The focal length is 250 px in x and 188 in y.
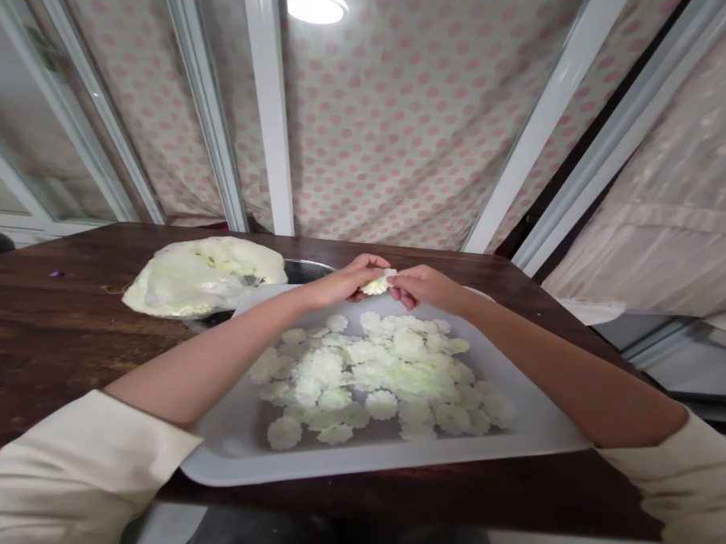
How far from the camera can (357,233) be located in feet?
2.77

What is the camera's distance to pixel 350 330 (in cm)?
38.8

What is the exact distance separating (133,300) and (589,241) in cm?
103.0

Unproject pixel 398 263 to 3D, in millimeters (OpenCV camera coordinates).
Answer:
(96, -30, 675)

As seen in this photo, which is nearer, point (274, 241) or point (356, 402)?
point (356, 402)

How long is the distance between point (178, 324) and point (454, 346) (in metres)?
0.42

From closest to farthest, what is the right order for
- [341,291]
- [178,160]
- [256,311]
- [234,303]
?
[256,311], [341,291], [234,303], [178,160]

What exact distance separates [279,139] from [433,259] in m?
0.55

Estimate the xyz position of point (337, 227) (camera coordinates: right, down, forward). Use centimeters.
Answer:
(-8.3, -19.7, 83.1)

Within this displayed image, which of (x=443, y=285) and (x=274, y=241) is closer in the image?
(x=443, y=285)

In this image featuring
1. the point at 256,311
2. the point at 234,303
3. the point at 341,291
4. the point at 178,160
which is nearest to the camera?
the point at 256,311

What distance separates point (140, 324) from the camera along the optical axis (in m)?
0.37

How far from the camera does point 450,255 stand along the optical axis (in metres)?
0.76

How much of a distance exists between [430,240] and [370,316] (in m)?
0.55

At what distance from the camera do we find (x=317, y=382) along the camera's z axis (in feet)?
0.93

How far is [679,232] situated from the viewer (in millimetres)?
671

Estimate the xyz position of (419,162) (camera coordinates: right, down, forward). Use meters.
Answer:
(0.152, -0.388, 0.677)

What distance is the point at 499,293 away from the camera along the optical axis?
0.54m

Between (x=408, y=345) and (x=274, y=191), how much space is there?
24.39 inches

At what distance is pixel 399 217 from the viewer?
0.79m

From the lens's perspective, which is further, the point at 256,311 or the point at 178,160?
the point at 178,160

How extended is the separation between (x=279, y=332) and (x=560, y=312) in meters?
0.55

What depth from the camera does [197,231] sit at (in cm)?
81.7
